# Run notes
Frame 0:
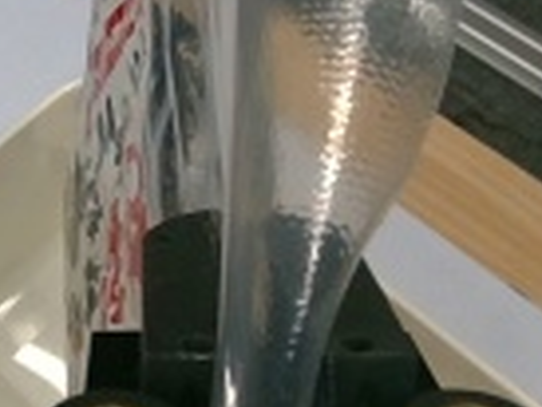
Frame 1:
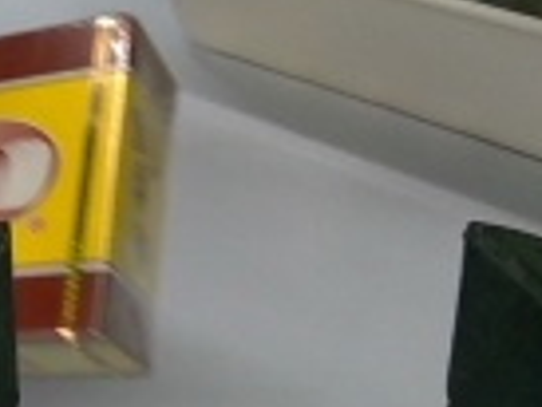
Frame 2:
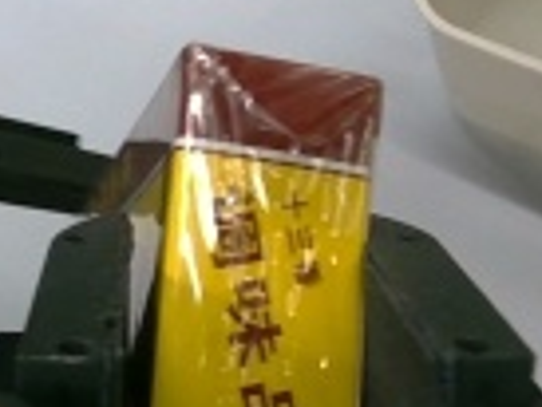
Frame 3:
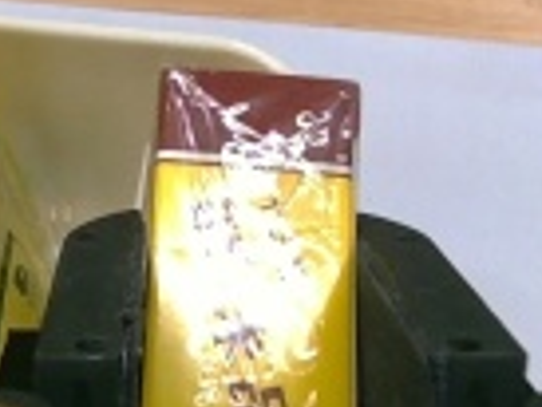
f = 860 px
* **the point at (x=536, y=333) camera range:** 10.2 inches
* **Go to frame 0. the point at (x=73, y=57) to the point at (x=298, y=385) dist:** 15.4 inches
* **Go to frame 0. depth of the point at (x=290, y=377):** 3.2 inches
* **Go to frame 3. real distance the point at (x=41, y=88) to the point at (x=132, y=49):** 1.0 inches
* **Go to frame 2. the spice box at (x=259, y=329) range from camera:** 3.5 inches
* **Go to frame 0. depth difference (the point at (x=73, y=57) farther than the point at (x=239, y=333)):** 14.3 inches
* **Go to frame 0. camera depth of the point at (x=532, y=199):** 17.8 inches
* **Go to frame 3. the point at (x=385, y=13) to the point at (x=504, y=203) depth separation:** 2.3 inches
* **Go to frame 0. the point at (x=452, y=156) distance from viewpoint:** 18.1 inches
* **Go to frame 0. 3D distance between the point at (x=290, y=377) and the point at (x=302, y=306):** 0.3 inches
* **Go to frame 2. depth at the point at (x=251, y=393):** 3.5 inches
